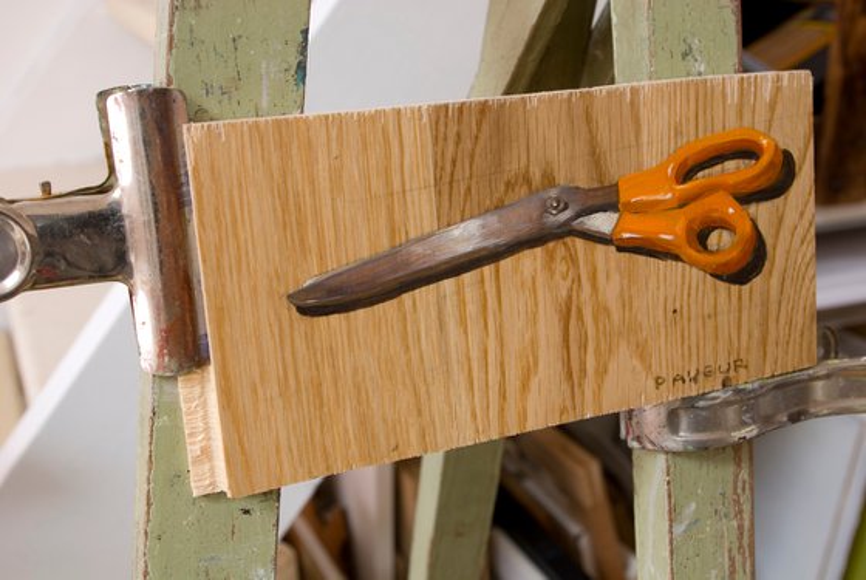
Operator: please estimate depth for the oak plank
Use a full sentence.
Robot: The distance between the lens and the oak plank is 18.4 in.
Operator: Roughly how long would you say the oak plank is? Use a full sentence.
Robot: In the real world, the longest dimension of the oak plank is about 9.3 in.
